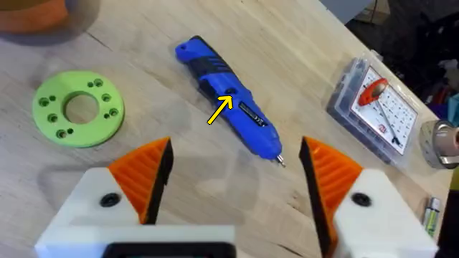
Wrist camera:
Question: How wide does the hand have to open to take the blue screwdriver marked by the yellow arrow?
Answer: 52 millimetres.

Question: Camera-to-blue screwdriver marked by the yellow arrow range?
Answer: 352 millimetres.

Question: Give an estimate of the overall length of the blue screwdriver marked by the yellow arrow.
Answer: 221 millimetres.

